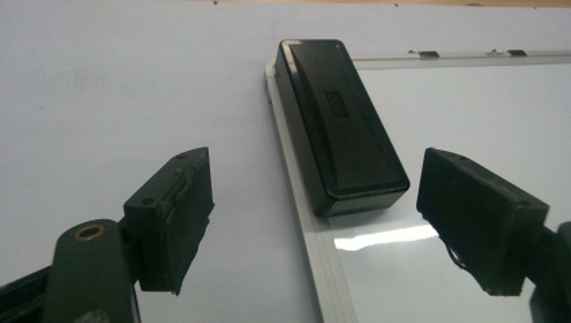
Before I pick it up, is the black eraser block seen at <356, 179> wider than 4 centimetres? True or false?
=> True.
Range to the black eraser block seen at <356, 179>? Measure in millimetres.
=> 155 millimetres.
